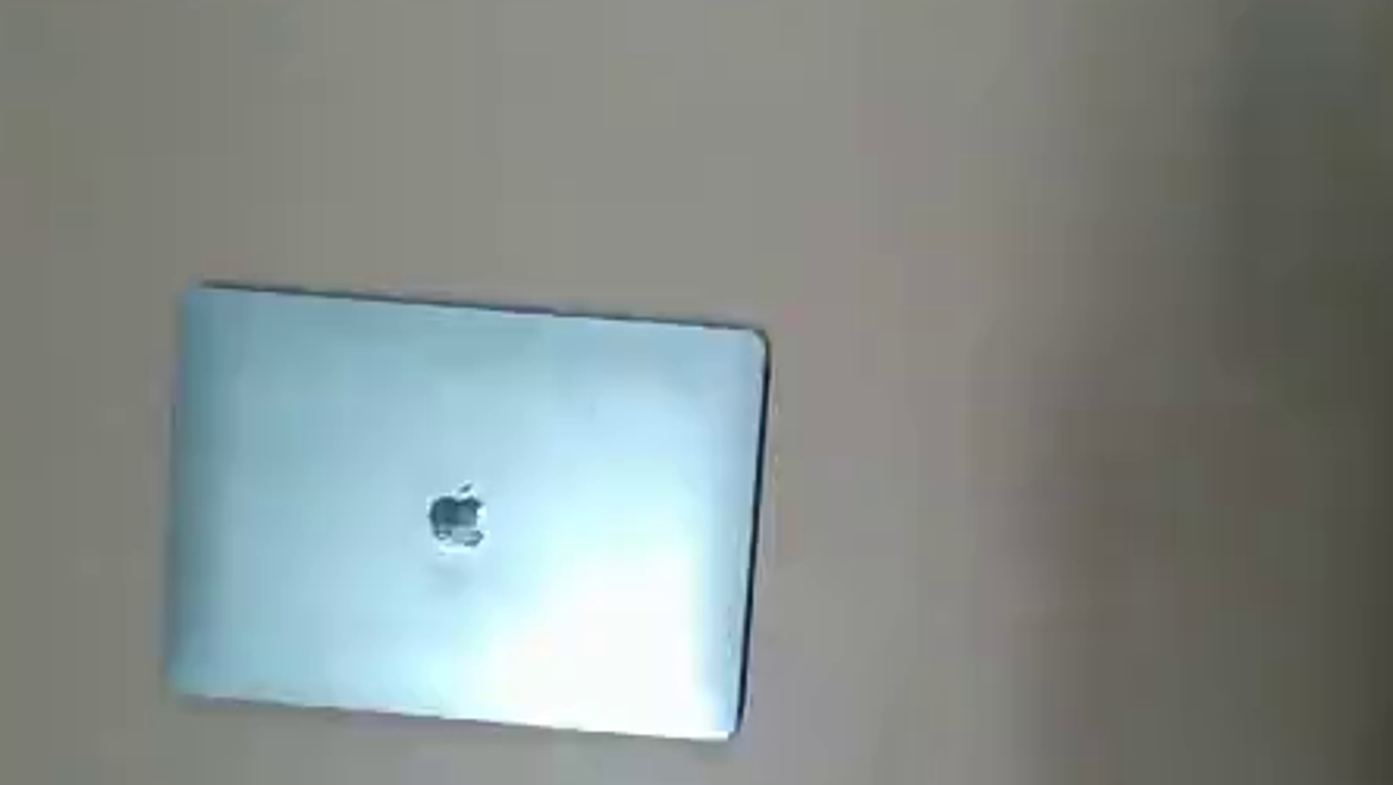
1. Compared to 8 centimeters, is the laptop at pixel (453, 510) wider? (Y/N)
Y.
